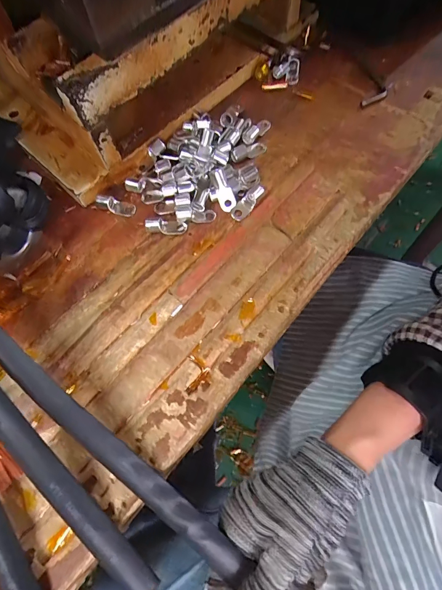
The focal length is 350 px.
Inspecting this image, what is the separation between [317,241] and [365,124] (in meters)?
0.123

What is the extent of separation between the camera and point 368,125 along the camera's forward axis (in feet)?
0.984

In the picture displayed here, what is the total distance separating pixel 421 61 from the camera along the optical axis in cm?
34.2

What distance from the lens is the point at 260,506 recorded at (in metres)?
0.207

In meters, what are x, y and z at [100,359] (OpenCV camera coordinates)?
(-0.083, 0.045, 0.243)

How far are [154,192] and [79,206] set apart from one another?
64 millimetres

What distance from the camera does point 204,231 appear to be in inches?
10.84

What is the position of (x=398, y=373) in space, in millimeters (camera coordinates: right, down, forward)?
(122, 54, 241)

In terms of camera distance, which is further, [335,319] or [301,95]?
[335,319]

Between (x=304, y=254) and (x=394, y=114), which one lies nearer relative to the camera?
(x=304, y=254)

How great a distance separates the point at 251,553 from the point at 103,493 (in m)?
0.094

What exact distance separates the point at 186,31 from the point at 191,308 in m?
0.206

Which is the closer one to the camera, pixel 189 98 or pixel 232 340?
pixel 232 340

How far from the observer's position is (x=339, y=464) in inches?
8.28

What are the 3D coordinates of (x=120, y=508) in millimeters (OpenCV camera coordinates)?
(-59, 125, 205)

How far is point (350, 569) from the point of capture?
298 millimetres

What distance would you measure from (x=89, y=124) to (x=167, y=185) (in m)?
0.071

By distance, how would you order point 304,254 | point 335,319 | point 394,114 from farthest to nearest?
1. point 335,319
2. point 394,114
3. point 304,254

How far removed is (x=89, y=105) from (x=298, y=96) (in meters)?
0.186

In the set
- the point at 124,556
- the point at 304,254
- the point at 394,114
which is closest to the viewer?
the point at 124,556

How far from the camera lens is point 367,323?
42.7 centimetres

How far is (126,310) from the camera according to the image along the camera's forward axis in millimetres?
255

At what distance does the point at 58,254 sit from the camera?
27.9 centimetres
